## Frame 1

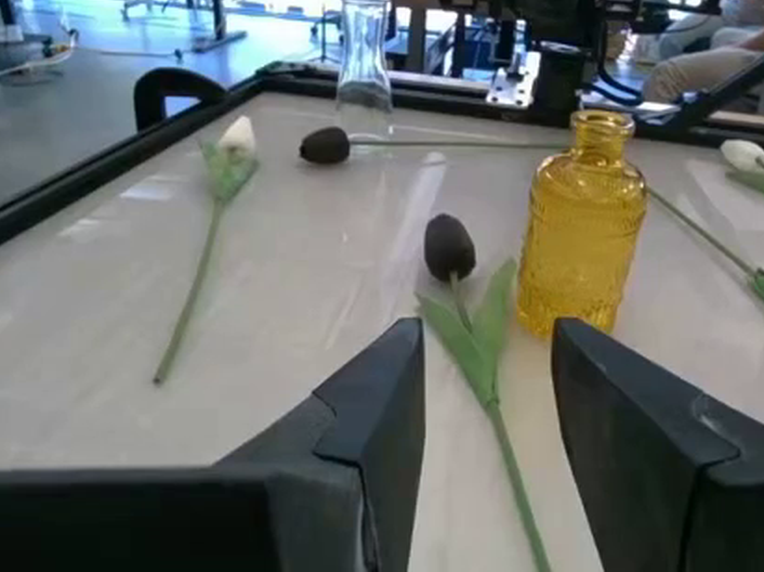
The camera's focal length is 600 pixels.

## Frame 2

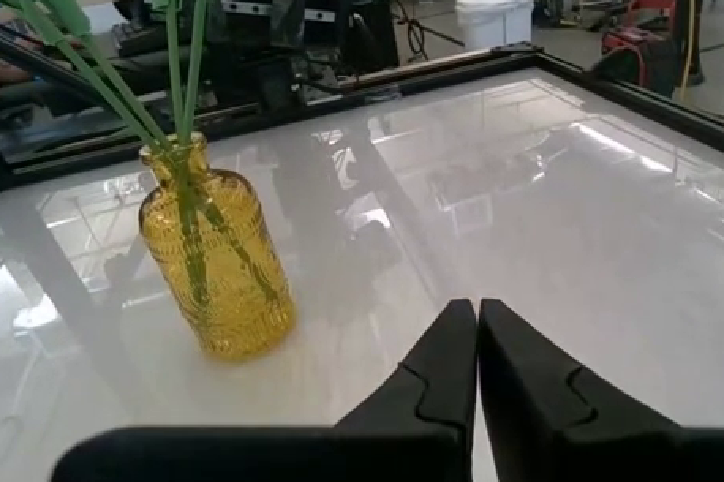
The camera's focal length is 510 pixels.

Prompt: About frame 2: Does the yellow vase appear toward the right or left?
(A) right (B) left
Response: (B) left

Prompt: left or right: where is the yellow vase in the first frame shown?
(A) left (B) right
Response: (B) right

